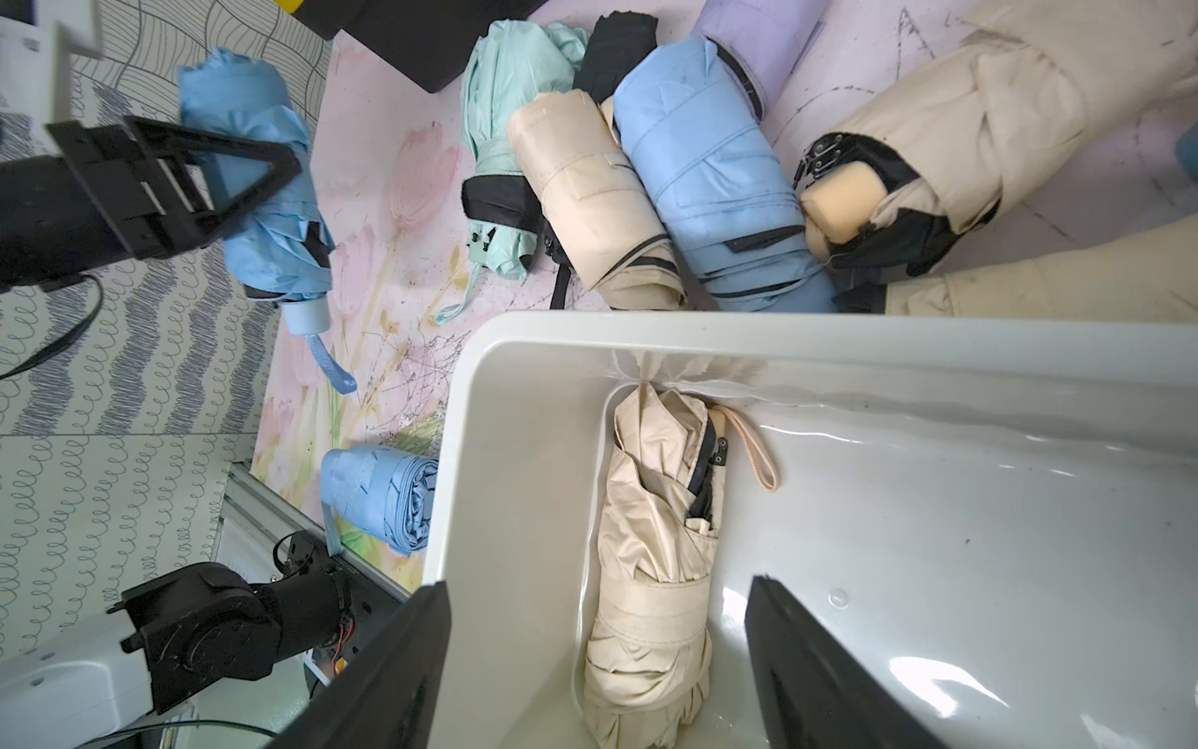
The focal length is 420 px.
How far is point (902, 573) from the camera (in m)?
0.207
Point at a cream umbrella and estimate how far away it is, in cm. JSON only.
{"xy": [596, 206], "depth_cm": 22.4}
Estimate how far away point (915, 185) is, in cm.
17.2
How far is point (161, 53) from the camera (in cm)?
48.0
